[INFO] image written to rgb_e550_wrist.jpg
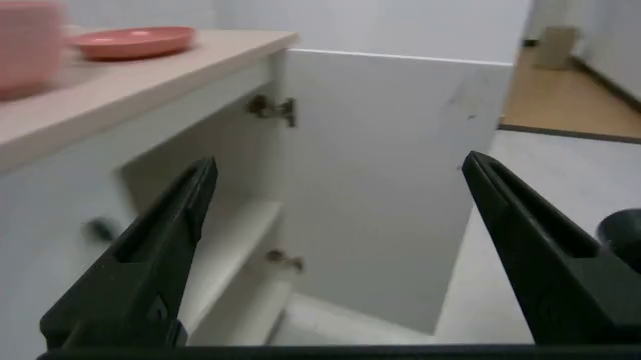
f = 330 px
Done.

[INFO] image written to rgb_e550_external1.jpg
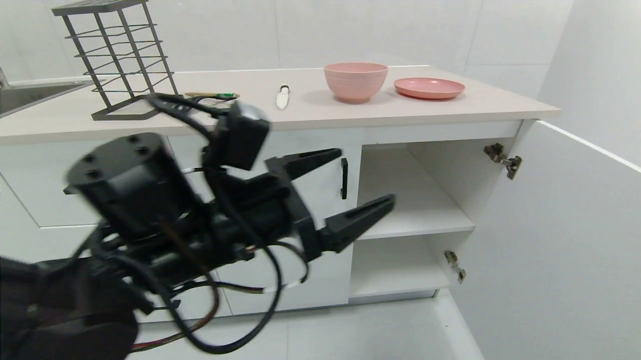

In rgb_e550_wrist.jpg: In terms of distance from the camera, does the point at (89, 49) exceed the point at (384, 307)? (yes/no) No.
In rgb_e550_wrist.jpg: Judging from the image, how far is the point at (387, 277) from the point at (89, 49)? 75.4 cm.
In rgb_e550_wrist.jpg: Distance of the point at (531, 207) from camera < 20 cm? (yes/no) Yes.
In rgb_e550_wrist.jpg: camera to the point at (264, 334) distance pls 78.4 cm.
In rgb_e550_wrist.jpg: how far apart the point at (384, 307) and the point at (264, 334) 33.0 cm.
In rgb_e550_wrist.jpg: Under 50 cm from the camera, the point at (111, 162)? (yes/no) Yes.
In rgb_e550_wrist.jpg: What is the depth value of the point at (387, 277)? 84.1 cm.
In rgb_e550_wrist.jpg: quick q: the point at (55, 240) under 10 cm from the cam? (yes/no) No.
